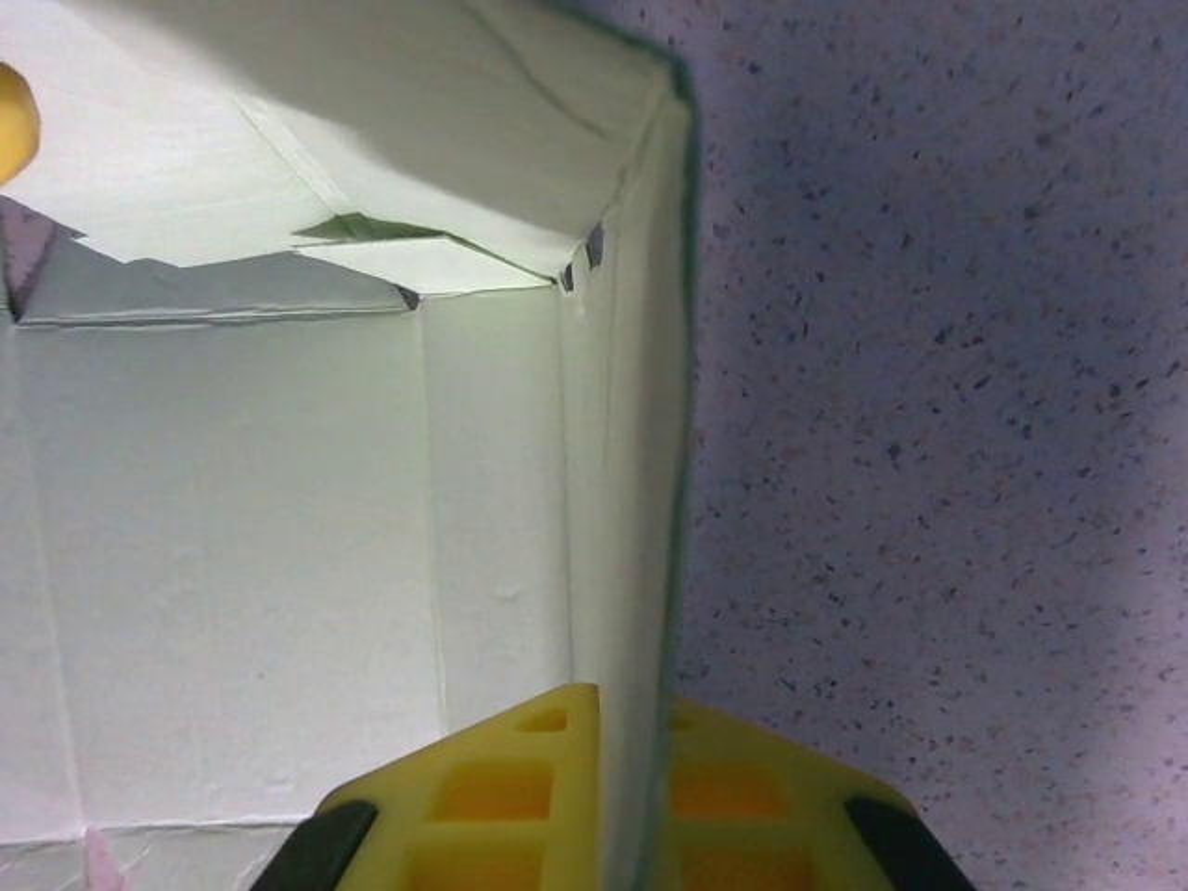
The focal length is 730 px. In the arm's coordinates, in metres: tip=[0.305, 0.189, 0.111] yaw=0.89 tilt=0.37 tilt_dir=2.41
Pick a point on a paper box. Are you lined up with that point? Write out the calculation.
Paper box: pixel (344, 357)
Where the gripper would land: (599, 573)
Gap right in the image ≈ -0.059 m
Gap up in the image ≈ 0.051 m
Image right, in the arm's axes = (cos(yaw), sin(yaw)) = (cos(0.89), sin(0.89)) = (0.629, 0.777)
Image up, in the arm's axes = (-sin(yaw), cos(yaw)) = (-0.777, 0.629)
Move = gap right * image right + gap up * image up = -0.059 * (0.629, 0.777) + 0.051 * (-0.777, 0.629) = (-0.077, -0.014) m
Target = tip + move = (0.305, 0.189) + (-0.077, -0.014) = (0.228, 0.175) m
Distance to move = sqrt((-0.077)^2 + (-0.014)^2) = 0.078 m
Lined up (within 0.02 m)? 0.078 >= 0.02, so no
